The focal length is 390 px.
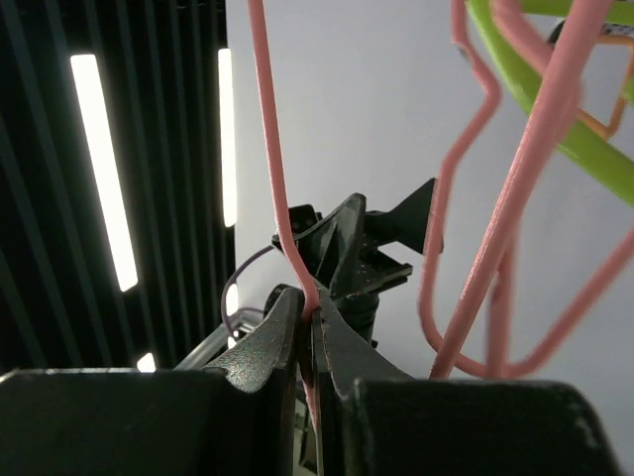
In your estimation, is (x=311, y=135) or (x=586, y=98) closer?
(x=586, y=98)

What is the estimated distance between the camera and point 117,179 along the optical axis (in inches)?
73.20

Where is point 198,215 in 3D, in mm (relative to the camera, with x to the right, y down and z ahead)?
(-758, -164, 2487)

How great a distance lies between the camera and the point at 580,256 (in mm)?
593

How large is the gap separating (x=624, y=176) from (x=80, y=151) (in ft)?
6.356

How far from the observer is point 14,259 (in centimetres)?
156.9

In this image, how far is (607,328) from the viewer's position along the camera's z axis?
2.050ft

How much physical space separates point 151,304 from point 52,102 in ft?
4.354

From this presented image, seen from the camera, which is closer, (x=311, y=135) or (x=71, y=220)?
(x=311, y=135)

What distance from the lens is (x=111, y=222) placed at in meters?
1.922

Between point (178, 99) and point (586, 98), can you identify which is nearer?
point (586, 98)

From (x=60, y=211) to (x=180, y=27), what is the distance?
1.036m

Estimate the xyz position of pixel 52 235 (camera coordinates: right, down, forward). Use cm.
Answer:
(-115.8, -2.6, 167.9)

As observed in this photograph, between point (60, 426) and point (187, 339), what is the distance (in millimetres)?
3133

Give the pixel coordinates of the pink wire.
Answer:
[270,149]

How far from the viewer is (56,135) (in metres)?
1.551

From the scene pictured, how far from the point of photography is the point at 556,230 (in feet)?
1.943

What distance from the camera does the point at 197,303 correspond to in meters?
2.853
